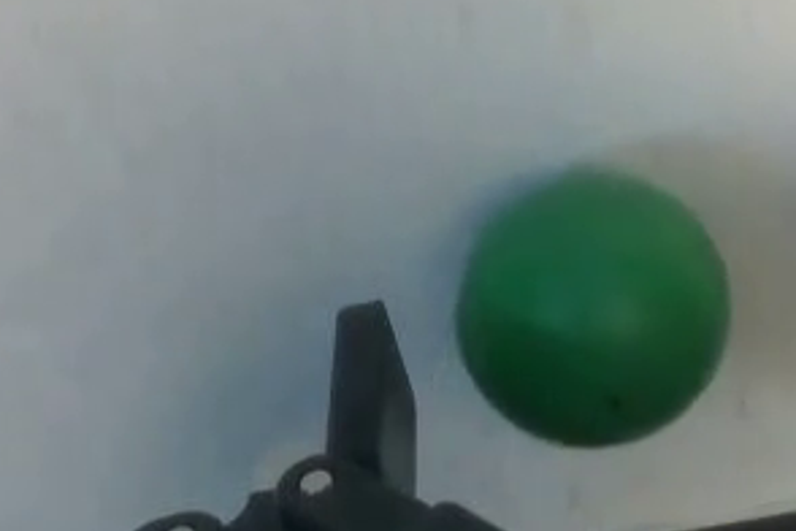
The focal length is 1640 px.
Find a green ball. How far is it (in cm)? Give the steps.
Position in the image: (594, 304)
Edges: (561, 442), (628, 173)
Span in pixels = √((628 - 561)² + (442 - 173)²) = 277 px
Real span ≈ 4.2 cm
Depth = focal length · real span / span in pixels = 1640 · 4.2 / 277 = 24.9 cm
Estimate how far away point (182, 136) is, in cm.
26.7
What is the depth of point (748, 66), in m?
0.257
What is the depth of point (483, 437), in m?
0.306
